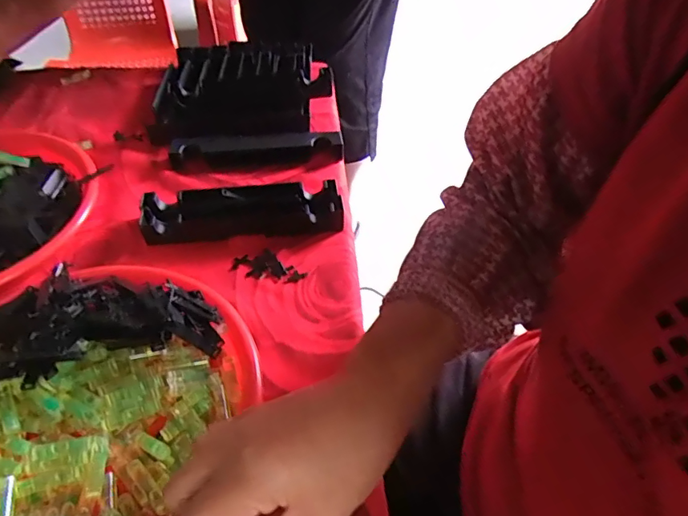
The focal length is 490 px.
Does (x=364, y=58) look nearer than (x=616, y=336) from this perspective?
No

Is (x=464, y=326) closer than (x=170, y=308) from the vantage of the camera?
Yes

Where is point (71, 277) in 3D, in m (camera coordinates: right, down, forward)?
(-0.231, 0.017, 0.418)

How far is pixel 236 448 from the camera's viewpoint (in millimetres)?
239

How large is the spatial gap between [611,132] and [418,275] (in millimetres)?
135

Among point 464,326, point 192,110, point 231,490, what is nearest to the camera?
point 231,490

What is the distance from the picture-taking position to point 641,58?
235 millimetres

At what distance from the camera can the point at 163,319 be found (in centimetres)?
37.4

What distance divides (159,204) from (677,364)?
1.469 ft

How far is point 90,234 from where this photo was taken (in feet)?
1.610

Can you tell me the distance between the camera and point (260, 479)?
8.87 inches

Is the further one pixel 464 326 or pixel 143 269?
pixel 143 269

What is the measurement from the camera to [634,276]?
22.4 centimetres

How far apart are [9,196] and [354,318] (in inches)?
15.01

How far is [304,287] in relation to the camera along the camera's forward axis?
457 mm

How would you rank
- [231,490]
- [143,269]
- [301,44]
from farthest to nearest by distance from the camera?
[301,44] > [143,269] > [231,490]

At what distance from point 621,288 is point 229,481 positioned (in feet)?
0.669

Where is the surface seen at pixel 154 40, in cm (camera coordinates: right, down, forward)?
(-44.2, -50.7, 114.9)

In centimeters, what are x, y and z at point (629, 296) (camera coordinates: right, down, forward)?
(13.2, 1.8, 22.9)

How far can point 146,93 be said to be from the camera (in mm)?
680

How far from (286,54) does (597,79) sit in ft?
1.891

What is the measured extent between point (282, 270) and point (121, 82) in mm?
427

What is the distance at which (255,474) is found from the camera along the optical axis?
22.5 cm
